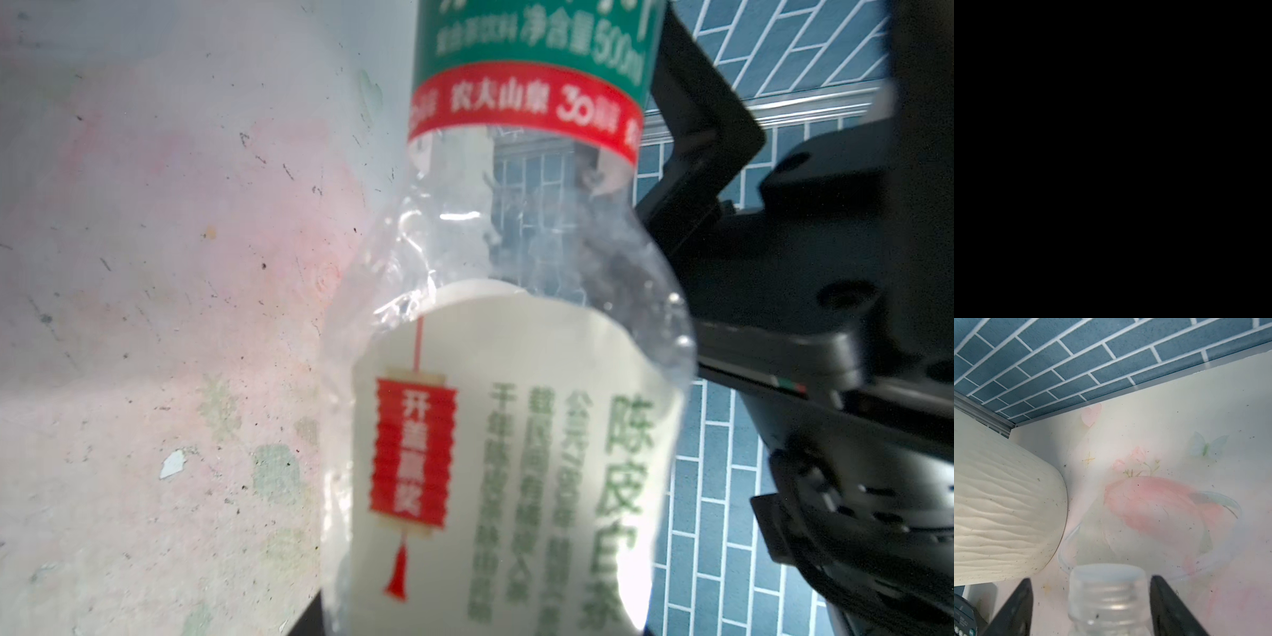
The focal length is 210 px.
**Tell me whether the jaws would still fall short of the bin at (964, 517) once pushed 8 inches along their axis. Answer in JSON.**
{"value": false}

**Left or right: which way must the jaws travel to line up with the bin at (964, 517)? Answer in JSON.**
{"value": "left"}

